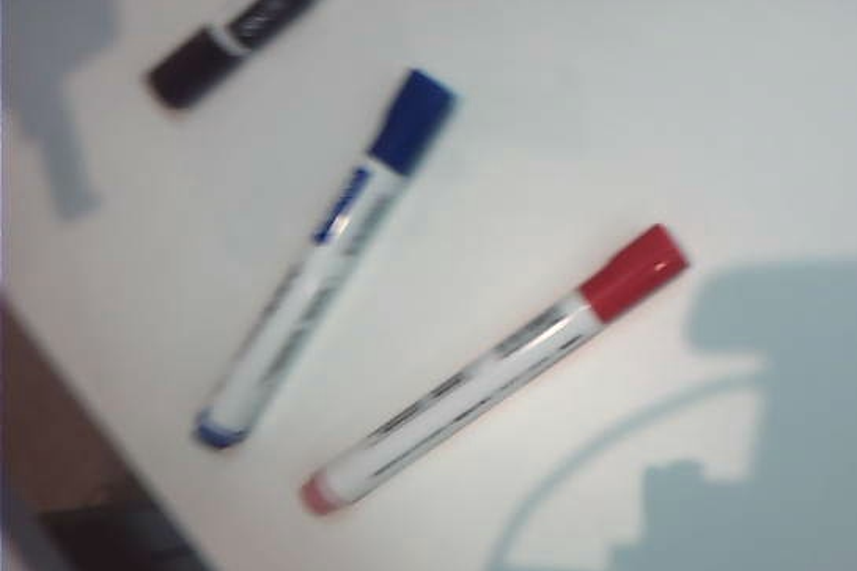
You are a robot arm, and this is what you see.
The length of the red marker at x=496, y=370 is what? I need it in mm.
152
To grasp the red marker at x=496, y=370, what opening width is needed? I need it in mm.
16
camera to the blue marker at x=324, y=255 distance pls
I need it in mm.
244
